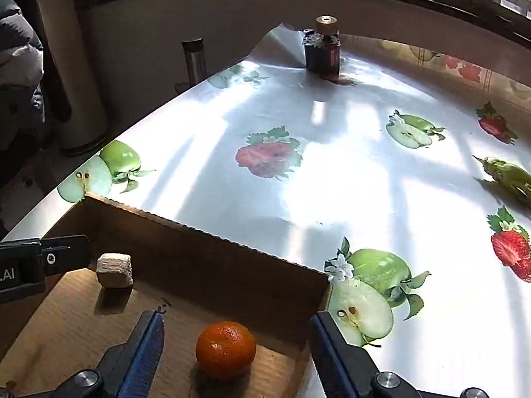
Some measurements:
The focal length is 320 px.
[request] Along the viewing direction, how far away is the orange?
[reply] From the lens, the orange is about 16 cm away.
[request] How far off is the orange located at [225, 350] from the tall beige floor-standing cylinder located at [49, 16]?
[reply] Measured in 3D, the distance from the tall beige floor-standing cylinder to the orange is 180 cm.
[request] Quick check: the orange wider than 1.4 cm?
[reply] yep
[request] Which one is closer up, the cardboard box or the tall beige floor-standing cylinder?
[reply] Of the cardboard box and the tall beige floor-standing cylinder, the one in front from the camera's view is the cardboard box.
